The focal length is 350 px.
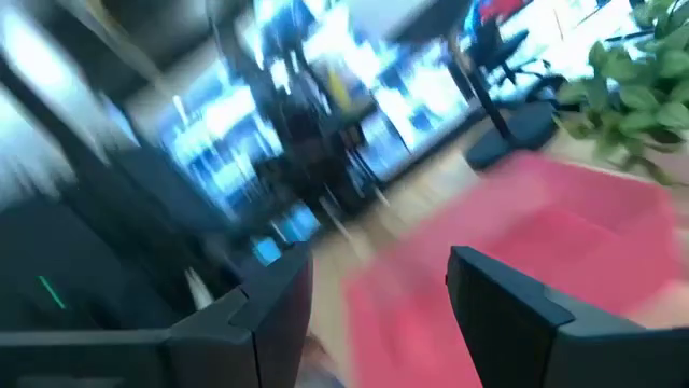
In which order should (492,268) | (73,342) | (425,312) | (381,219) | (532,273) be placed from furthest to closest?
(381,219)
(425,312)
(532,273)
(492,268)
(73,342)

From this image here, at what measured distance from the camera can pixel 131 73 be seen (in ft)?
8.03

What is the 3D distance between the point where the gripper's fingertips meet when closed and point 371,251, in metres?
0.50

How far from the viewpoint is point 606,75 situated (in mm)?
258

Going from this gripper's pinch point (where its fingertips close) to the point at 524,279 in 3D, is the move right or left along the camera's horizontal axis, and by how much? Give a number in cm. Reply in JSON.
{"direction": "right", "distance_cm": 2.8}

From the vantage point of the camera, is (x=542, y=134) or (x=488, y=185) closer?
(x=488, y=185)

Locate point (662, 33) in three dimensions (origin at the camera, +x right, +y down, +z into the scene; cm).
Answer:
(24.2, -12.5, 26.8)

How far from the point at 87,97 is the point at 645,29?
9.805 ft

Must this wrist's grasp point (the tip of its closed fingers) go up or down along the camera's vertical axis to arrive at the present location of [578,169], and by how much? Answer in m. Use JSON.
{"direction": "up", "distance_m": 0.041}

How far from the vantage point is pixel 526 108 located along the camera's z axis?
599 mm

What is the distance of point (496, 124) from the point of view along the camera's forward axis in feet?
1.85

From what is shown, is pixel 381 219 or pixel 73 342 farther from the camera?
pixel 381 219

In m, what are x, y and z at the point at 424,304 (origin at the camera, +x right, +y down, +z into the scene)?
(0.085, 0.124, 0.396)

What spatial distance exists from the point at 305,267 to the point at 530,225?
367 mm

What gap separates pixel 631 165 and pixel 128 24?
3.00 metres

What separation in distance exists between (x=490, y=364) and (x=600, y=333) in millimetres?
32

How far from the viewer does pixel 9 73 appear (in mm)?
2045

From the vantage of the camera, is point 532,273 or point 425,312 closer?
point 532,273

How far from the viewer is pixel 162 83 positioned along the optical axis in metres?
2.50

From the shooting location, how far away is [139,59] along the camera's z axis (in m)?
2.45

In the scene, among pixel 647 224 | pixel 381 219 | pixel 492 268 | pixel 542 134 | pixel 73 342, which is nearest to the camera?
pixel 73 342

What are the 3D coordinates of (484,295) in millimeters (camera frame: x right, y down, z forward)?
(31, 23, 81)

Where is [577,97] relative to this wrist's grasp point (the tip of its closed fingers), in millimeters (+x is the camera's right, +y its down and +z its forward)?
(171, -96, 168)

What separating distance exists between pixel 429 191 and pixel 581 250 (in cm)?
35.0

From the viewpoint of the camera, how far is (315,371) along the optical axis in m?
0.42

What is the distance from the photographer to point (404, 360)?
1.139 ft

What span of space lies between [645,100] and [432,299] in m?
0.26
